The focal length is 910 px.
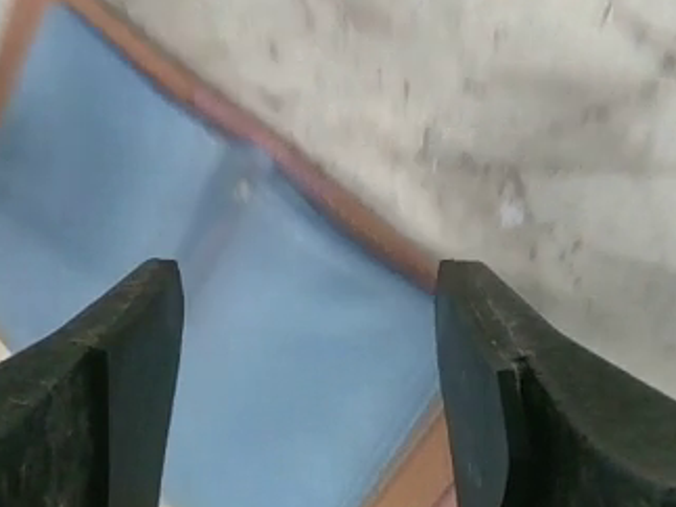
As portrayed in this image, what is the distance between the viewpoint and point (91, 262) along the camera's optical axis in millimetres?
238

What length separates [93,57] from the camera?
0.22m

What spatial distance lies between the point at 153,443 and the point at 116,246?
114 mm

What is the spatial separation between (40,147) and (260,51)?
7.0 cm

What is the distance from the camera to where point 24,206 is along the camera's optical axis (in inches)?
9.63

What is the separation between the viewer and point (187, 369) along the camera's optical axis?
23.2 centimetres

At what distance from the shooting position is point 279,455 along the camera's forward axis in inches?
8.82

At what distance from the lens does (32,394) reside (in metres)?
0.09

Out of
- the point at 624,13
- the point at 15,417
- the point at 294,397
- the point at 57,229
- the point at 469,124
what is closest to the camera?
the point at 15,417

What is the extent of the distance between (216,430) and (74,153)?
0.257ft

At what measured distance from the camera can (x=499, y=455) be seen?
0.10 metres

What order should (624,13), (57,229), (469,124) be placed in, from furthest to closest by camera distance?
(57,229)
(469,124)
(624,13)

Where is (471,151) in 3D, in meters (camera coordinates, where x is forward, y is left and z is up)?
(0.189, -0.028, 0.021)

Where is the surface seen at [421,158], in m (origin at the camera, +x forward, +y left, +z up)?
(0.195, -0.018, 0.021)

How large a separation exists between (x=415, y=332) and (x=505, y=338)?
0.298 ft

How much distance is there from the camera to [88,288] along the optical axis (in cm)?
24.2

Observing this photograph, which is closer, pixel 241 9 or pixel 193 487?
pixel 241 9

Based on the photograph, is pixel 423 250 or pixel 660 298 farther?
pixel 423 250

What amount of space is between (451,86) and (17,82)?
4.81 inches

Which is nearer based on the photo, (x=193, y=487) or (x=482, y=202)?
(x=482, y=202)

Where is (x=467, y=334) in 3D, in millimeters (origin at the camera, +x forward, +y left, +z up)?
(122, -17, -11)

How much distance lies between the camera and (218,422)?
231 millimetres

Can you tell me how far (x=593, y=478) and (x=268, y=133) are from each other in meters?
0.16
